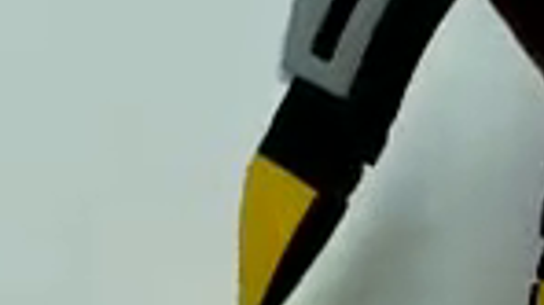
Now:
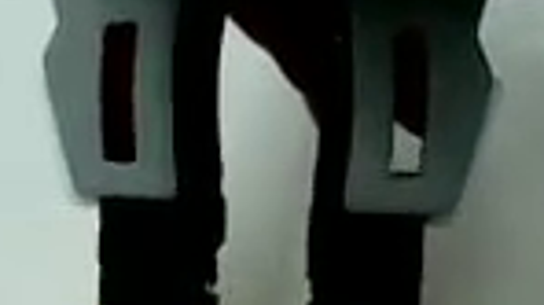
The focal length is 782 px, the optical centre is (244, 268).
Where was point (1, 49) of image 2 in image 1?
[190, 75]
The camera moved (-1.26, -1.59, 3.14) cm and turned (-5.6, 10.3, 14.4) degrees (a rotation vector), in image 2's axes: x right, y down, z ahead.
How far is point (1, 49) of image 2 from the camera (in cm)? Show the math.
Match in image 1: (190, 75)
Lens distortion: too large to triangulate
Depth by eye ≈ 28.7 cm
